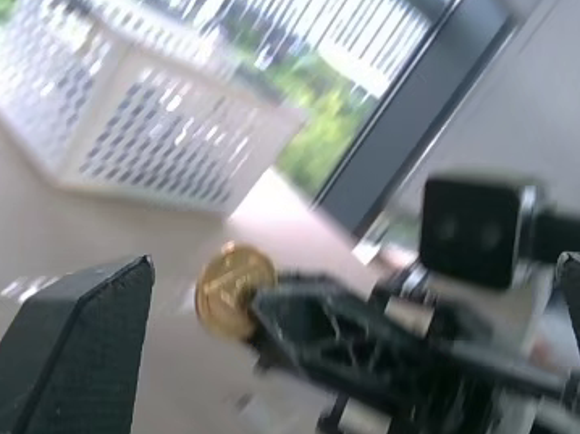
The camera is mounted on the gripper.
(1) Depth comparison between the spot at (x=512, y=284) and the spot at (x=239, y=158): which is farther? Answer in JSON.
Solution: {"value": "spot at (x=239, y=158)"}
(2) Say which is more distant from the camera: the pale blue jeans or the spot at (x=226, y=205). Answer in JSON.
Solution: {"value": null}
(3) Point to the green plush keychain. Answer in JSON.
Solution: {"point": null}
